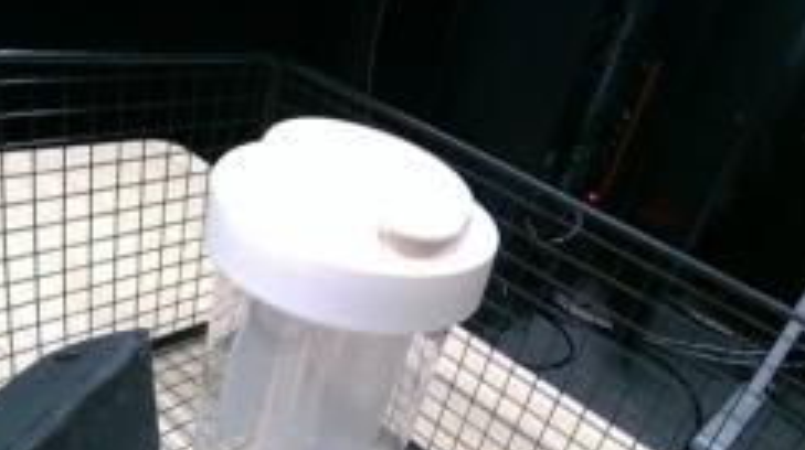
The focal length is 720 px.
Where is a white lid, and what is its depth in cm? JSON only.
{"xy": [352, 233], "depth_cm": 18.3}
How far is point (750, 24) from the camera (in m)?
1.393
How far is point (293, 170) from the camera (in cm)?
19.6
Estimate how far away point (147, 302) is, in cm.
43.9
